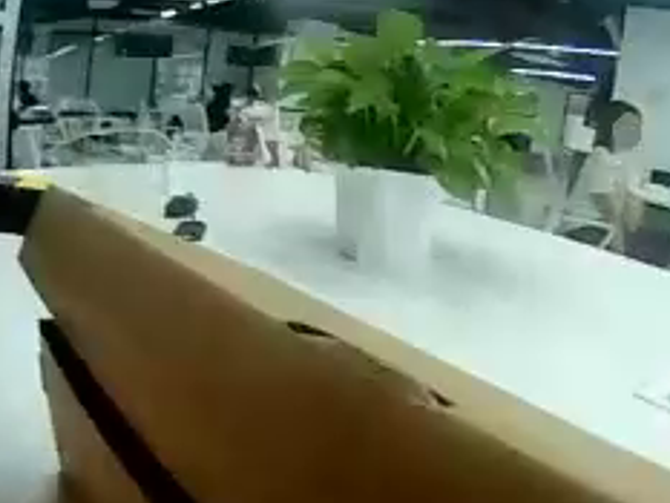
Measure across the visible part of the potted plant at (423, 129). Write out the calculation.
Real size ≈ 25.2 cm
Endpoints: (341, 163), (522, 89)
Apparent size = √((522 - 341)² + (163 - 89)²) = 196 px
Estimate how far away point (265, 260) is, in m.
0.765
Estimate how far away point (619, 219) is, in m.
3.075
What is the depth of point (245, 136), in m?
1.801
